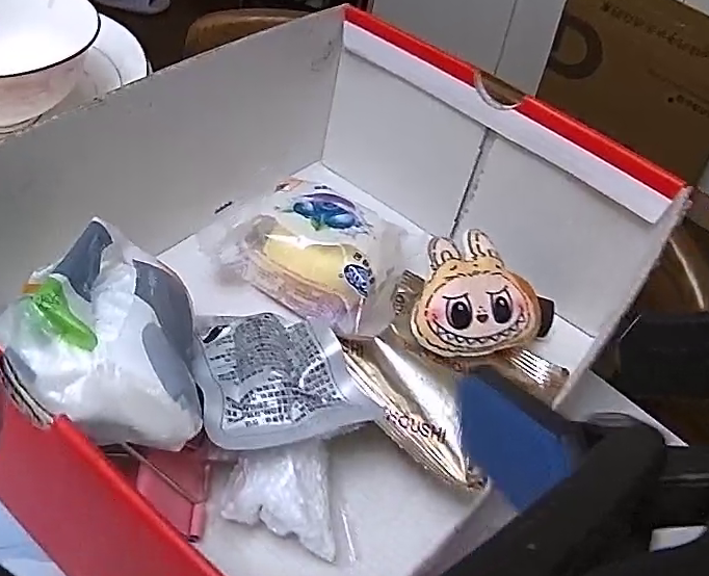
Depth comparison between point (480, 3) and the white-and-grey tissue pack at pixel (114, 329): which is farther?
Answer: Point (480, 3).
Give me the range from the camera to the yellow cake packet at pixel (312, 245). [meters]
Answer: 0.365 m.
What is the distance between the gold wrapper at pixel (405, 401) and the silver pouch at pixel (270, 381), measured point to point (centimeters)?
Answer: 6.0 cm.
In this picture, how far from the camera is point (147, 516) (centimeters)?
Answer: 18.1 cm.
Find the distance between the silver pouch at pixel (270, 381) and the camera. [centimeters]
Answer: 29.9 cm.
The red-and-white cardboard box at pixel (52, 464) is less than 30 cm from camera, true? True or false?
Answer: True.
